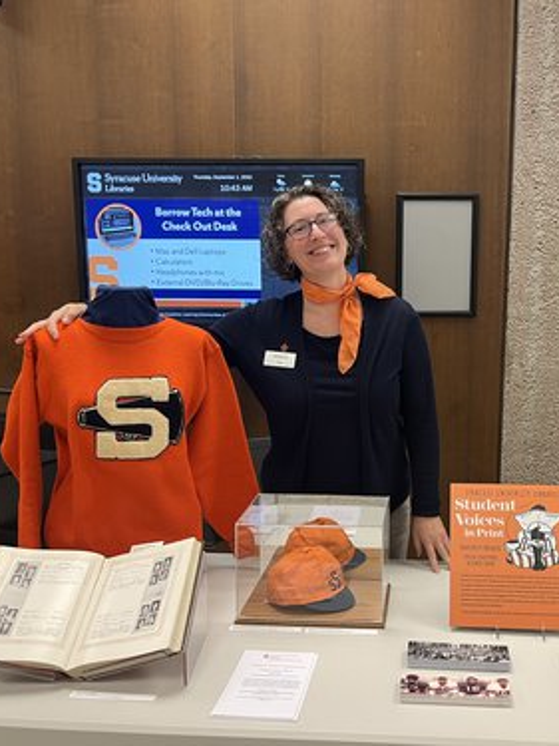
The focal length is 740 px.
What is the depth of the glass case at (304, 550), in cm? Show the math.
Endpoints: (235, 551), (386, 551)
Real span: about 28.1 cm
Span in pixels = 386 - 235 = 151 px
Depth = focal length * real span / span in pixels = 740 * 28.1 / 151 = 137.7 cm
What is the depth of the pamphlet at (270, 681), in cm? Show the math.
Endpoints: (211, 715), (317, 655)
Real span: about 19.0 cm
Span in pixels = sqrt((317 - 211)^2 + (715 - 655)^2) = 122 px
Depth = focal length * real span / span in pixels = 740 * 19.0 / 122 = 115.2 cm
